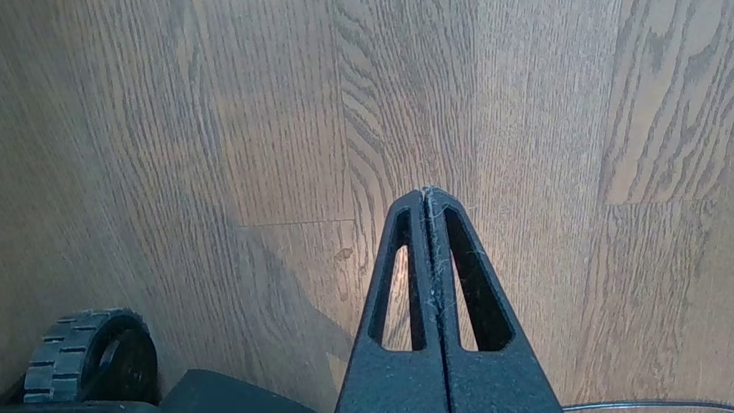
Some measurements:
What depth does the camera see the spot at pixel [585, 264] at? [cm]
47.9
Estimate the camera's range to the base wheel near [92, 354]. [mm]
444
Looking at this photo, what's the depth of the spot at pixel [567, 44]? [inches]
15.9
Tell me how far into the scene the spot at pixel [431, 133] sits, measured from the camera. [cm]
44.1
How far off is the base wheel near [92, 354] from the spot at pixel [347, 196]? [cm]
28.6
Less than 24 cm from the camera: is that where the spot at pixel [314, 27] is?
no
